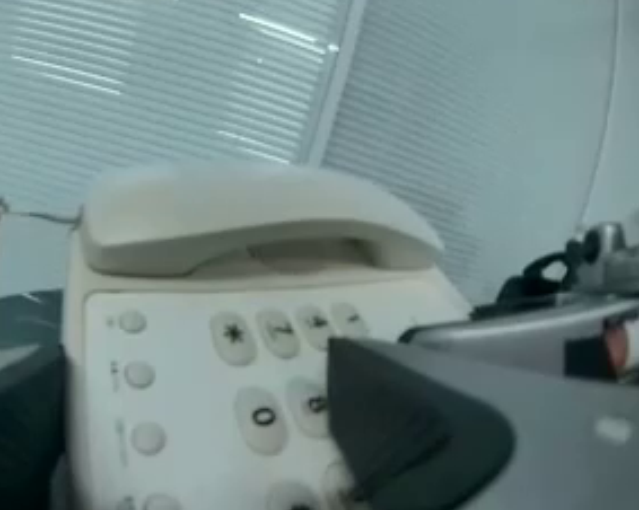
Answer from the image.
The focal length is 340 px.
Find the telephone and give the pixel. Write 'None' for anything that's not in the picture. (242, 377)
